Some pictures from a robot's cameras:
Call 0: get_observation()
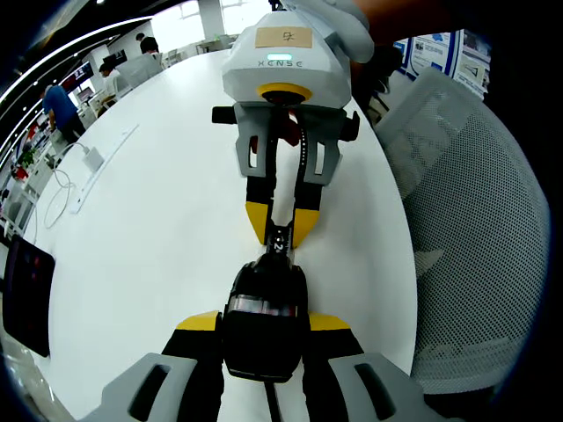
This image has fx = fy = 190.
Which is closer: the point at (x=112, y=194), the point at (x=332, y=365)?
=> point at (x=332, y=365)
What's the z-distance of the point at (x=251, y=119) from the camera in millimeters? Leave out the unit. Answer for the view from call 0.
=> 134
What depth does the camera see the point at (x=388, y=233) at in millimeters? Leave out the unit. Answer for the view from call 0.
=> 189
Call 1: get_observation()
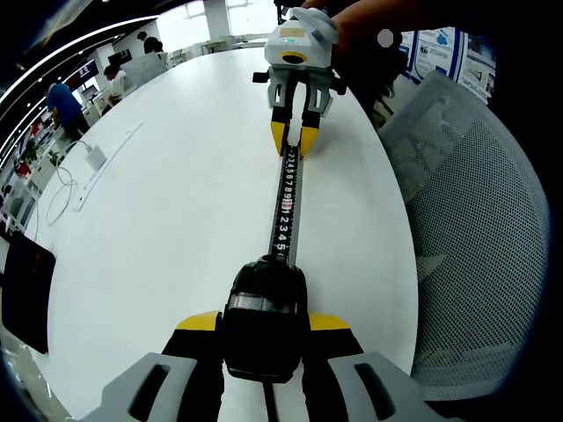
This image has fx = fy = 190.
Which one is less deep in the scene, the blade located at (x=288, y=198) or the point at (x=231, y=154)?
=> blade located at (x=288, y=198)
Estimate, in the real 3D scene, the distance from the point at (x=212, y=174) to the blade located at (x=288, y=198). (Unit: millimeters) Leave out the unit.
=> 113
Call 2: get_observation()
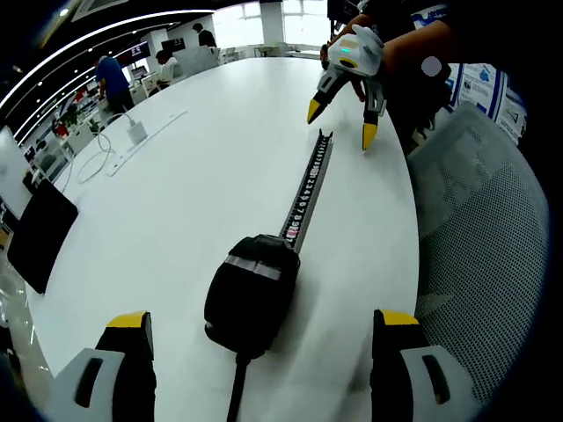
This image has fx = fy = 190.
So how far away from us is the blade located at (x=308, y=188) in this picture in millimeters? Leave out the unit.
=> 228
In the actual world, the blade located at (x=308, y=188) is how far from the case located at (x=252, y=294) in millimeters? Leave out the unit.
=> 169
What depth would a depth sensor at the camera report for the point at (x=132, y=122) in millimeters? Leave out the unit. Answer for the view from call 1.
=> 405
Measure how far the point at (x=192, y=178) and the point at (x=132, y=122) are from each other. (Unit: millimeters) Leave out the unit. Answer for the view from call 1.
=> 440
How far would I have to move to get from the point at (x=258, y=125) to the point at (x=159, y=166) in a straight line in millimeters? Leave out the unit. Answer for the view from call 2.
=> 212
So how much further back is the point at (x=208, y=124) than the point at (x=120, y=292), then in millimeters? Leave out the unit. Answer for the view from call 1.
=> 159
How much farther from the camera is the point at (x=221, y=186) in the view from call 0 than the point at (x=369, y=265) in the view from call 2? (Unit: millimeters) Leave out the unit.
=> 54
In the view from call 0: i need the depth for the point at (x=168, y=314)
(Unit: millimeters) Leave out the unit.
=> 155
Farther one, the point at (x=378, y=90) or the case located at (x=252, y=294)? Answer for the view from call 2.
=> point at (x=378, y=90)
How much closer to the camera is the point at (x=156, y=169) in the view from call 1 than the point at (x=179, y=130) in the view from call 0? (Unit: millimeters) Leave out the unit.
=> 53
